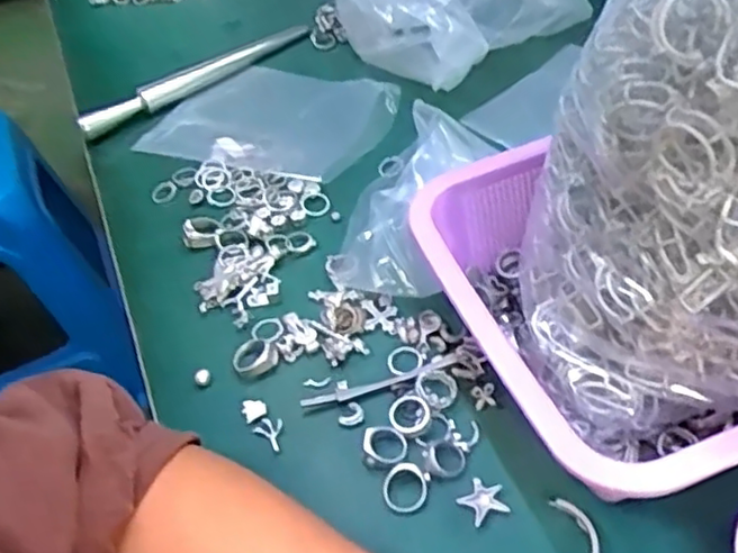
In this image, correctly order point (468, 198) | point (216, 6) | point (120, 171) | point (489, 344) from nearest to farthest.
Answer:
point (489, 344) < point (468, 198) < point (120, 171) < point (216, 6)

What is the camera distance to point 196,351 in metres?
0.47

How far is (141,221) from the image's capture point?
56.1cm

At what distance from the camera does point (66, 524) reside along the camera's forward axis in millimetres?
292

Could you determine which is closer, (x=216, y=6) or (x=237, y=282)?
(x=237, y=282)

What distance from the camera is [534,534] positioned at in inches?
14.65

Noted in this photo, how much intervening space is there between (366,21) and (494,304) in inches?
11.64

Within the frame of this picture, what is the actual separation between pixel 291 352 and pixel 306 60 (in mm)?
343

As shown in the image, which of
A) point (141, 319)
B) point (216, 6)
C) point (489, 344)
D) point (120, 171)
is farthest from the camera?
point (216, 6)

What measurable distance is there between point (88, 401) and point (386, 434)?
0.518 feet

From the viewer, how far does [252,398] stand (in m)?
0.44

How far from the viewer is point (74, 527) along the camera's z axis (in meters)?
0.29

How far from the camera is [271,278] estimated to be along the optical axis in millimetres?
497

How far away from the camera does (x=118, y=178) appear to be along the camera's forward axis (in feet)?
1.95

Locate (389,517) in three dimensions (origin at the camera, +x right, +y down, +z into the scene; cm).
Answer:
(1.1, 12.5, 38.5)

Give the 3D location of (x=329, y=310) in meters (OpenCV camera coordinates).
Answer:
(-0.025, 0.022, 0.476)

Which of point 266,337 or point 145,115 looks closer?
point 266,337

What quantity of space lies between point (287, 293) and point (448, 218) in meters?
0.12

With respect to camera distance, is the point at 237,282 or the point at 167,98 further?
the point at 167,98

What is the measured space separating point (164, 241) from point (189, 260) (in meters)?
0.03

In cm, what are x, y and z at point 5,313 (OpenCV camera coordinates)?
(-69.4, 7.0, 142.3)

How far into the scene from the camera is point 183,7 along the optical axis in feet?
2.50

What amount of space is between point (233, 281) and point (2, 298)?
1.08 m
